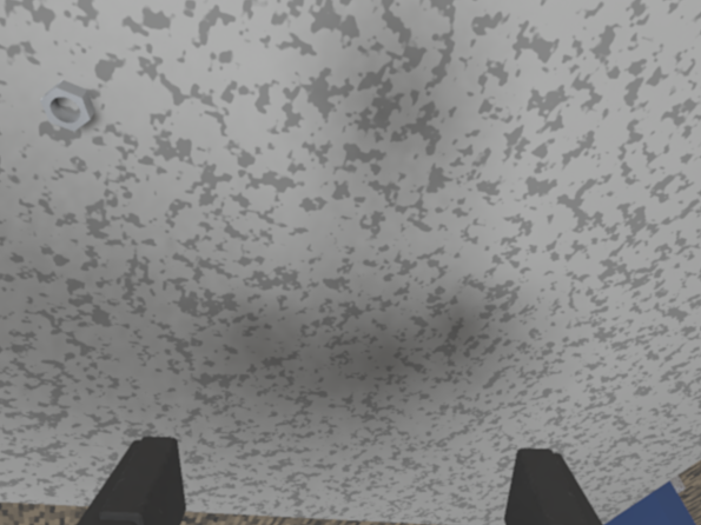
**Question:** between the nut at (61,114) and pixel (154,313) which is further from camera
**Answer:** pixel (154,313)

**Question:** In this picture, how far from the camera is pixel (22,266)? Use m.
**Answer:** 0.214

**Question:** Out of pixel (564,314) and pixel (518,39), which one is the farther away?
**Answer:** pixel (564,314)

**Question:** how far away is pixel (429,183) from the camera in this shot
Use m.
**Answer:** 0.208

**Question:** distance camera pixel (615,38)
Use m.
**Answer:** 0.178

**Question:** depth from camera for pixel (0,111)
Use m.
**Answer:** 0.172

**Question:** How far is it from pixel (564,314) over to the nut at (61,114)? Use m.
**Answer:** 0.244

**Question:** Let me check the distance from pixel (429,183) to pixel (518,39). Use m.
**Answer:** 0.060

